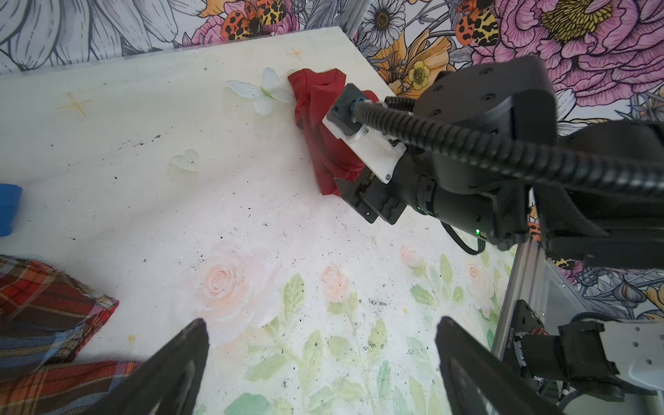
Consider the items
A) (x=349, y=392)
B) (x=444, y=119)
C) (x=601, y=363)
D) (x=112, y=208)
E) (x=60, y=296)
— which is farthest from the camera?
(x=601, y=363)

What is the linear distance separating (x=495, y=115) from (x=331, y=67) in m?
0.484

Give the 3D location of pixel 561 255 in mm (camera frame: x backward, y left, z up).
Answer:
(-156, -159, -35)

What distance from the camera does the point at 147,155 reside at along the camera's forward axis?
0.972 feet

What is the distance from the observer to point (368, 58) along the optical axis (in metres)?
0.693

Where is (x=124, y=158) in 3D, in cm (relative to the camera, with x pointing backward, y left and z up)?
(-28.4, 24.3, 4.7)

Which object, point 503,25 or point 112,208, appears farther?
point 503,25

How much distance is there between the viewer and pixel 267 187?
0.350m

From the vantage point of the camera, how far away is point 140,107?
0.316 metres

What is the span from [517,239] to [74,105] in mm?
486

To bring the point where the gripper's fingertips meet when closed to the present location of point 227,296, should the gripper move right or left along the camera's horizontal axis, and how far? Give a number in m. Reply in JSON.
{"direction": "left", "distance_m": 0.112}

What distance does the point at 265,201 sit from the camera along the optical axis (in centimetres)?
34.0

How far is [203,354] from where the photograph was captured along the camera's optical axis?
0.299ft

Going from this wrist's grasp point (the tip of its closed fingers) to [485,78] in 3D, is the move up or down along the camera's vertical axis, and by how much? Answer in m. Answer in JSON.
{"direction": "up", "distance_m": 0.118}

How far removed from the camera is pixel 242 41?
1.494ft

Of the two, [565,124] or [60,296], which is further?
[565,124]

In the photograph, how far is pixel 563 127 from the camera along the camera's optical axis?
494mm

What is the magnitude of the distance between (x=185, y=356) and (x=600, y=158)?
0.501ft

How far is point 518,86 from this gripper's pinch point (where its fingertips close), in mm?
149

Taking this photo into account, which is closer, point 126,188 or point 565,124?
point 126,188

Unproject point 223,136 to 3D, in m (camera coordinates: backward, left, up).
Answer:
(-0.352, 0.152, 0.089)

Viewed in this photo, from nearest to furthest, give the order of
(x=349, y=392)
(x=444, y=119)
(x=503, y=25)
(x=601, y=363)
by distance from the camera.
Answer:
(x=444, y=119)
(x=349, y=392)
(x=601, y=363)
(x=503, y=25)

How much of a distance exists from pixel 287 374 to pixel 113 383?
0.160 meters

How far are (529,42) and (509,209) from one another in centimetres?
50.2

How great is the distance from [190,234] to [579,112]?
0.732m

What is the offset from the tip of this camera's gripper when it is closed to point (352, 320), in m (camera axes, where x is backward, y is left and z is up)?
(-0.232, -0.041, -0.107)

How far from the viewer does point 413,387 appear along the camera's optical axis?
1.068 ft
